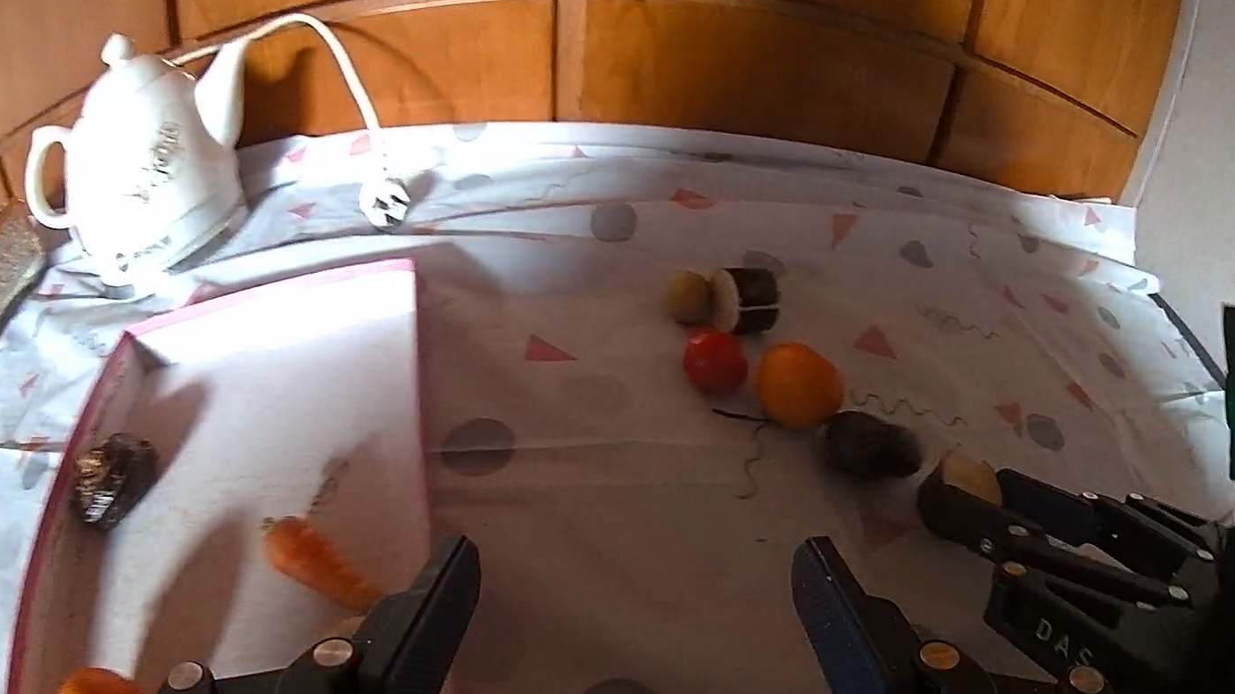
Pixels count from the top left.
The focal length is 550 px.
The true width of the orange fruit at (x=799, y=387) is 39 millimetres.
The carrot at (x=294, y=548) has a depth from the camera of 147 millimetres.
